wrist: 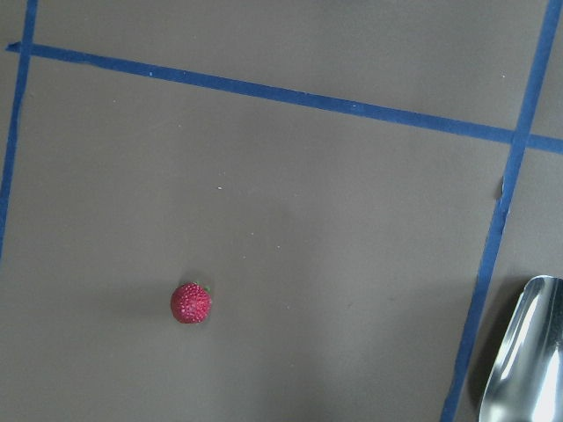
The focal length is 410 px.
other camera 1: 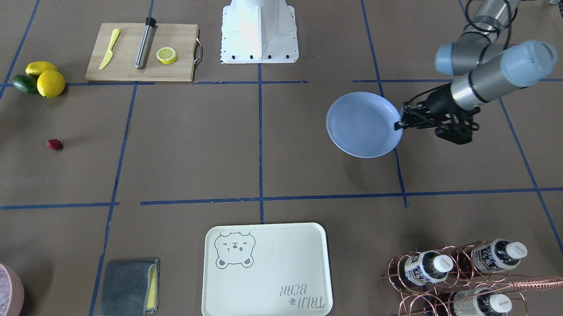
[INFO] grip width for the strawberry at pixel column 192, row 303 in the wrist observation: 3cm
